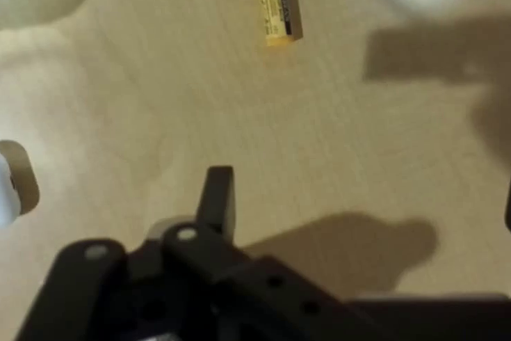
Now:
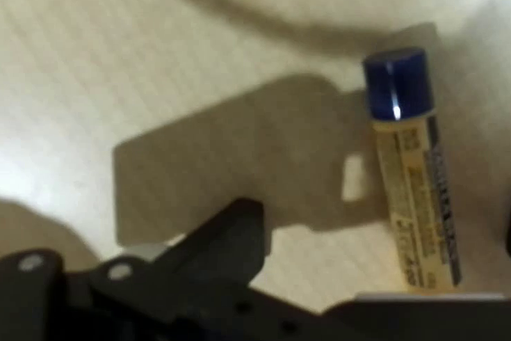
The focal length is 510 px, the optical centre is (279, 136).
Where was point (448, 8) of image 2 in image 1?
out of view
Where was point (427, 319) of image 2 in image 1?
on the gripper
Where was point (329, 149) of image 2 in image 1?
out of view
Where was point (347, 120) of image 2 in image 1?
out of view
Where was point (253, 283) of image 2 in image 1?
on the gripper
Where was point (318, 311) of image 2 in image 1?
on the gripper
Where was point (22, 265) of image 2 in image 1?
on the gripper
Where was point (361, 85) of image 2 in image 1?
out of view
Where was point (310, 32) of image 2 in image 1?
out of view
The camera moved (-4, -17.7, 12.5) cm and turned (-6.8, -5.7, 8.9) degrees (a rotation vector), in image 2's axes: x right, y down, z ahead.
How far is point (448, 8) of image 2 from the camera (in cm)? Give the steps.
In image 1: out of view, so can't triangulate
Depth ~ 13.0 cm
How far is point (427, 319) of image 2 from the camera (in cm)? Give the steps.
In image 1: it moves with the camera, so can't triangulate
Depth ~ 9.1 cm
